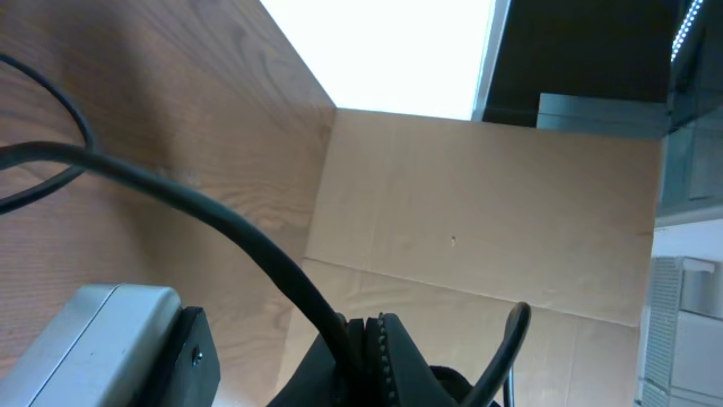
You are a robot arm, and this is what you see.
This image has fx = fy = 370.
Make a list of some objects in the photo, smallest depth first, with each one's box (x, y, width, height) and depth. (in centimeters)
1. brown cardboard sheet: [277, 260, 361, 147]; 79.2 cm
2. brown cardboard sheet: [306, 110, 354, 217]; 82.2 cm

